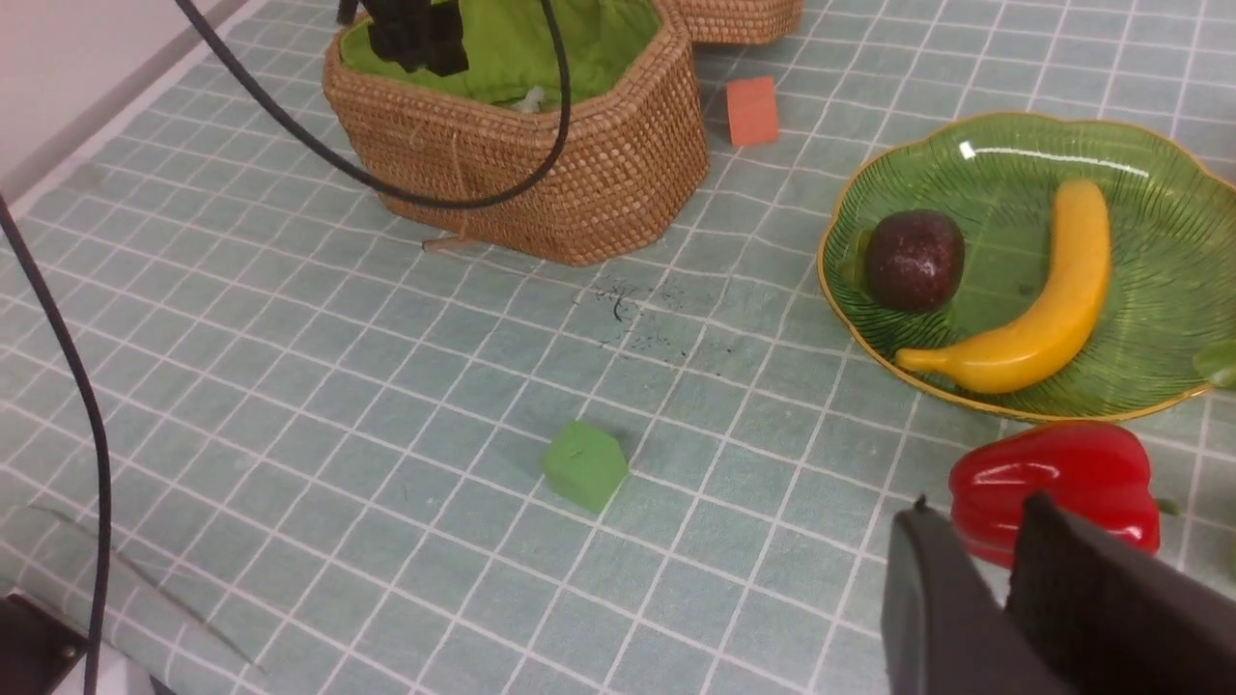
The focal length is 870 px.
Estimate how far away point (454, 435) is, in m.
0.575
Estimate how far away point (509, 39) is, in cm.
68.9
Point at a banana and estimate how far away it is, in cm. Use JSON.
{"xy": [1001, 360], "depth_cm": 47.3}
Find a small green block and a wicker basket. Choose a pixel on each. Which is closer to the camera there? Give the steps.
Small green block: at (581, 461), depth ≈ 50.3 cm
Wicker basket: at (448, 146), depth ≈ 58.7 cm
Compare the depths: 50.3 < 58.7
Closer: small green block
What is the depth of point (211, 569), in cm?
54.9
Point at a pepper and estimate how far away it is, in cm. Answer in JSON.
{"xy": [1079, 459], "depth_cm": 40.5}
